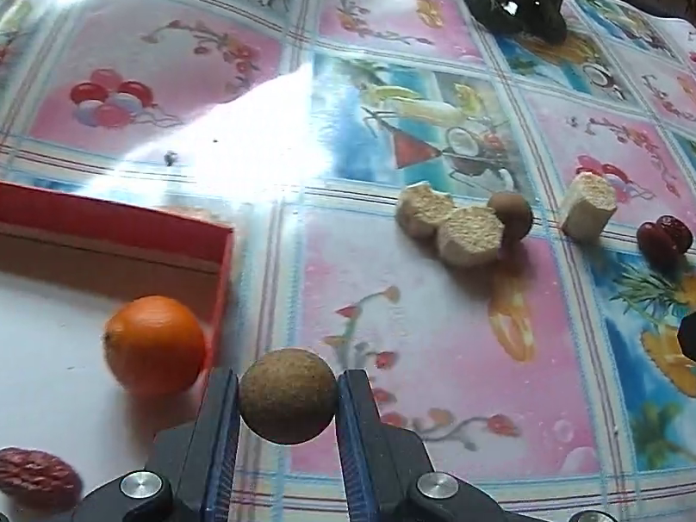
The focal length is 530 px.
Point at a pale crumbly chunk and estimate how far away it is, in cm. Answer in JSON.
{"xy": [422, 209], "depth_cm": 23.6}
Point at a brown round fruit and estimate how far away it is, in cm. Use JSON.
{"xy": [288, 396], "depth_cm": 11.2}
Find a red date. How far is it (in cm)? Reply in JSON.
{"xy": [34, 478], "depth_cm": 14.0}
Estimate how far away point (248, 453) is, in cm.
17.5
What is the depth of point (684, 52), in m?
0.480
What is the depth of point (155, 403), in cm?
17.8
